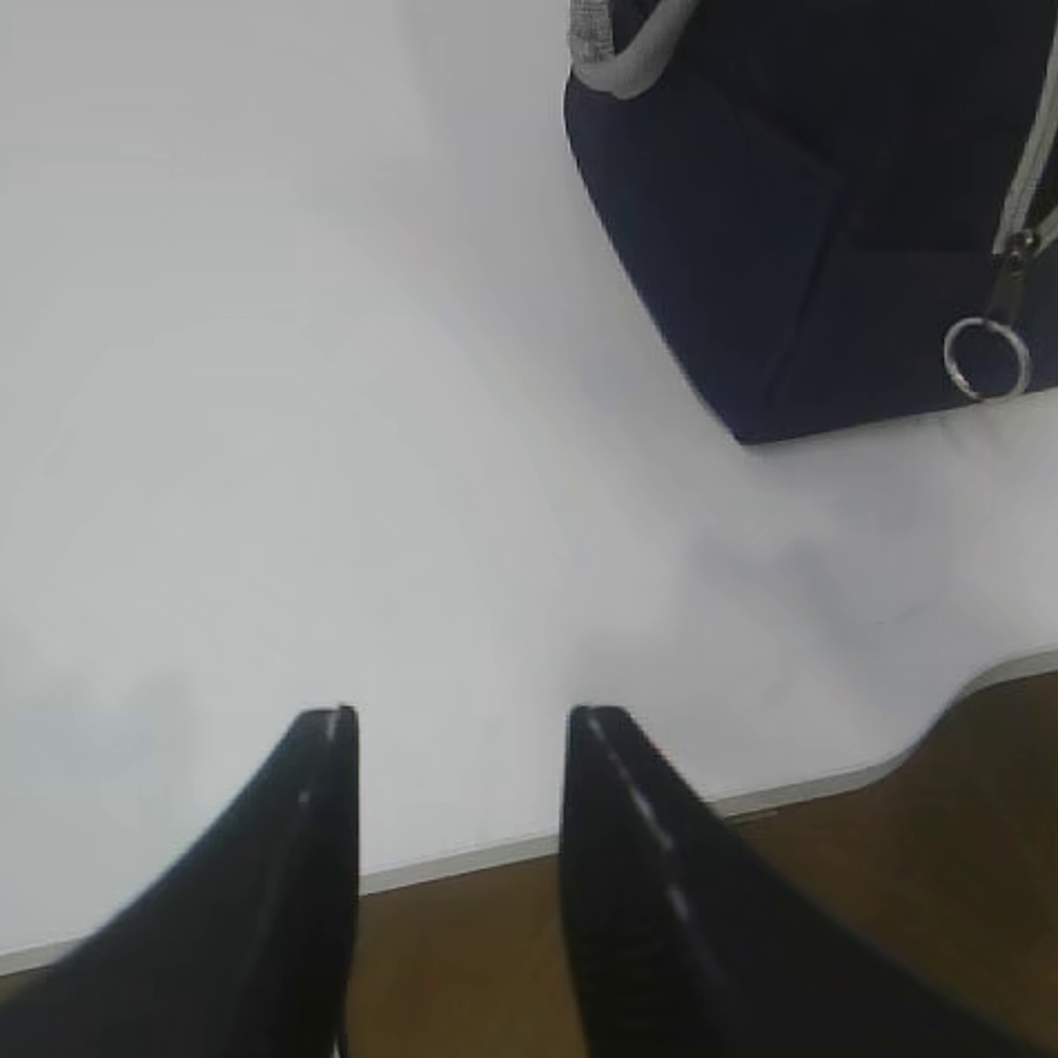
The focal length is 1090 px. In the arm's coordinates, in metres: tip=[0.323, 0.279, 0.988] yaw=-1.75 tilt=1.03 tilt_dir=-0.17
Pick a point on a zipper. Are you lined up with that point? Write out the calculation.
Zipper: pixel (981, 357)
Going straight down, the gripper lands: below the picture
Error right in the picture ≈ 0.182 m
Error up in the picture ≈ 0.233 m
Picture right, in the arm's axes = (cos(yaw), sin(yaw)) = (cos(-1.75), sin(-1.75)) = (-0.178, -0.984)
Picture up, in the arm's axes = (-sin(yaw), cos(yaw)) = (0.984, -0.178)
Move = error right × picture right + error up × picture up = 0.182 × (-0.178, -0.984) + 0.233 × (0.984, -0.178) = (0.197, -0.221) m
New position = tip + move = (0.323, 0.279) + (0.197, -0.221) = (0.520, 0.058) m
Distance to move = √(0.197² + (-0.221)²) = 0.296 m
Lined up (within 0.02 m)? 0.296 ≥ 0.02, so no
